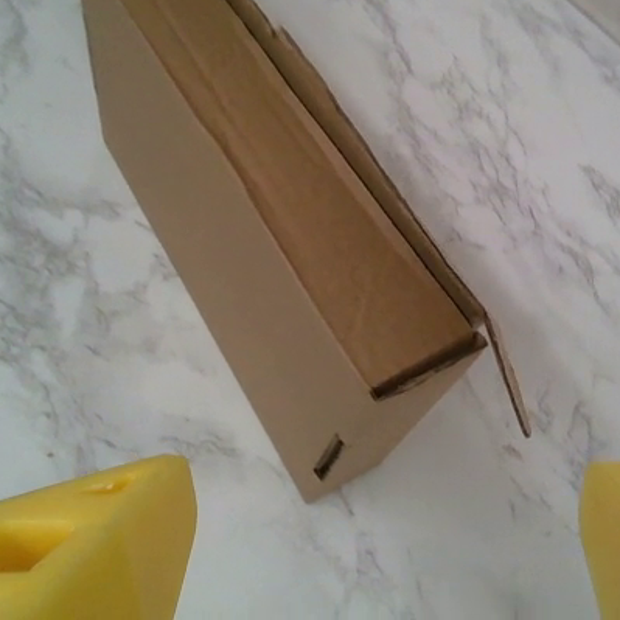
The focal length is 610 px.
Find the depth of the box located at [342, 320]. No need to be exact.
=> 22 cm
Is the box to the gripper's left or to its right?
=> left
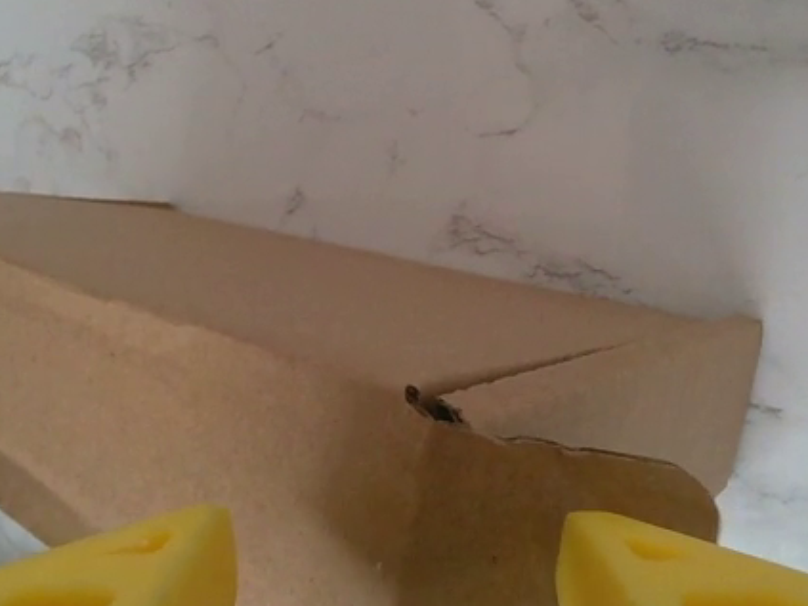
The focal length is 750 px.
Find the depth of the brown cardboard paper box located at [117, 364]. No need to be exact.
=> 13 cm
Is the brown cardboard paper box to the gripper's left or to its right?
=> left
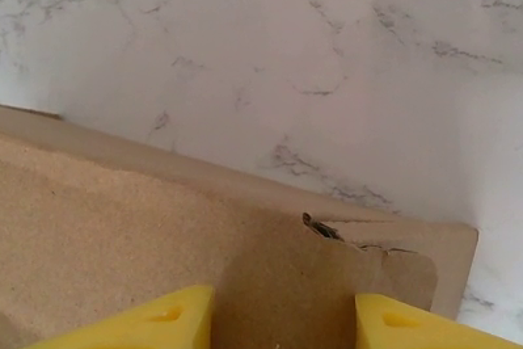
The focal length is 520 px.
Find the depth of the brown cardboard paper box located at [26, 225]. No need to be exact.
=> 12 cm
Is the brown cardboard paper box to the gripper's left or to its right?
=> left
